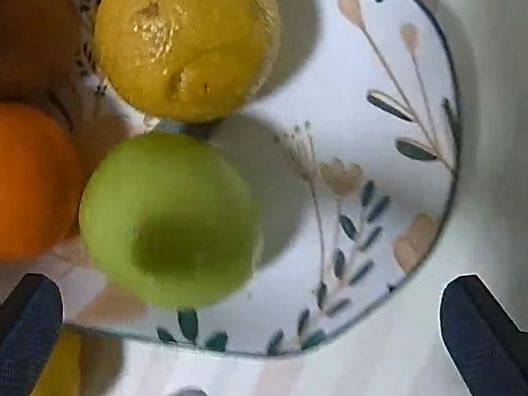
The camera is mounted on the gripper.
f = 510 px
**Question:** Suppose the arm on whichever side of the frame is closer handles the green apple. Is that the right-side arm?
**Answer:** No.

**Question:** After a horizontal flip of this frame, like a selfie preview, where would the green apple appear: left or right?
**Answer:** Right.

